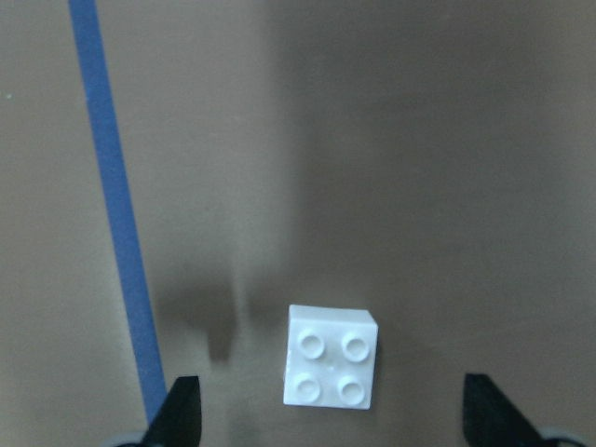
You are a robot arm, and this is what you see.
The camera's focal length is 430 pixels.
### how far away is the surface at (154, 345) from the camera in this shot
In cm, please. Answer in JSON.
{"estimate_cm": 16.4}

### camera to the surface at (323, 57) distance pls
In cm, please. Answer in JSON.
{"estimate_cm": 15.7}

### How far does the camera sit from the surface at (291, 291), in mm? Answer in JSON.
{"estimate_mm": 165}

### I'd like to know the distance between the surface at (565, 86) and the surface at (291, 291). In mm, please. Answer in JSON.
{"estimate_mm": 130}

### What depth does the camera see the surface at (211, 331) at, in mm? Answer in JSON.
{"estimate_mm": 165}

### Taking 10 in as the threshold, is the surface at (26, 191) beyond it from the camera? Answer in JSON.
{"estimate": false}

